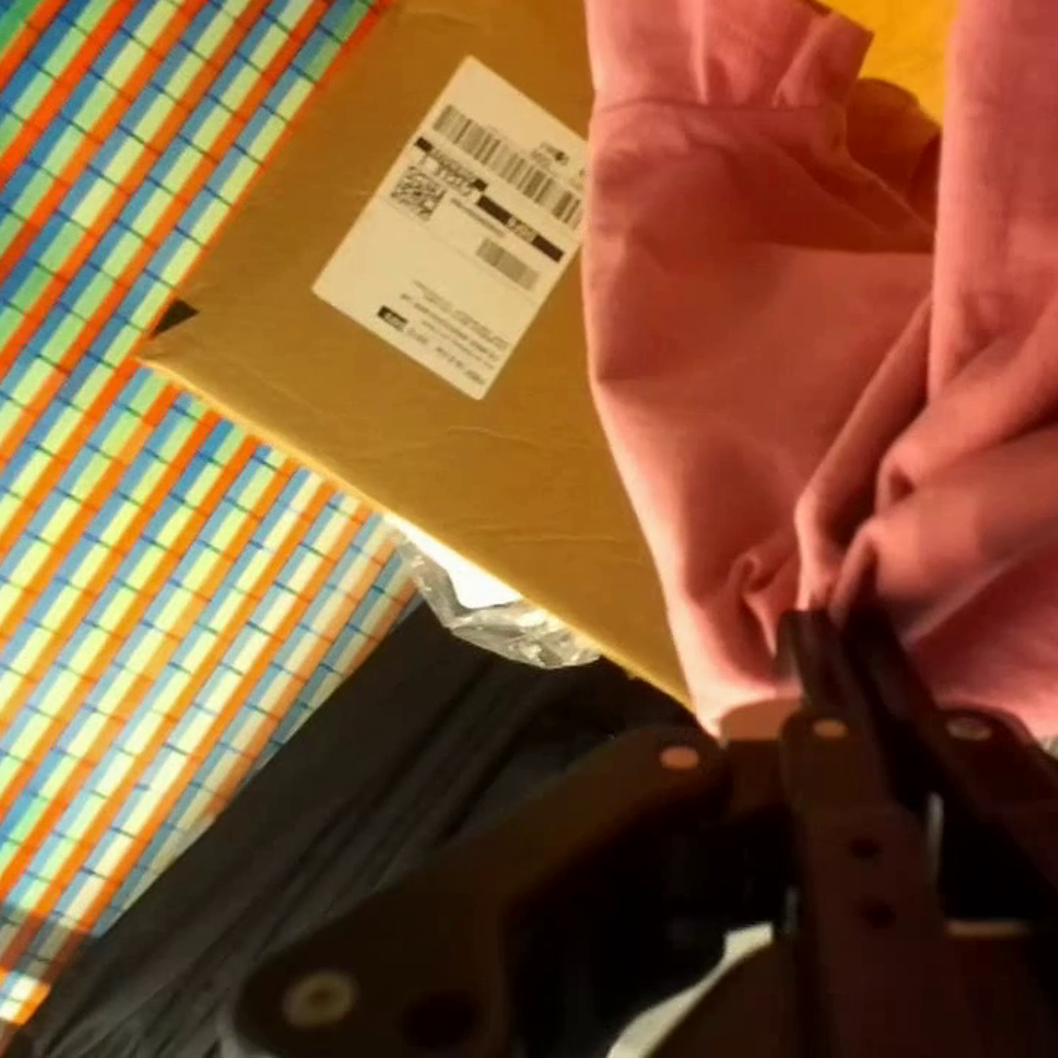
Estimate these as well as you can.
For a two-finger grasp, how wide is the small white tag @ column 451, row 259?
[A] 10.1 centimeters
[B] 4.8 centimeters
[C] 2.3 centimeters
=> A
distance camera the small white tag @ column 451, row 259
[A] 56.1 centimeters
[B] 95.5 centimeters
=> A
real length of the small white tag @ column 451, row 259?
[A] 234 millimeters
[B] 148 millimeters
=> B
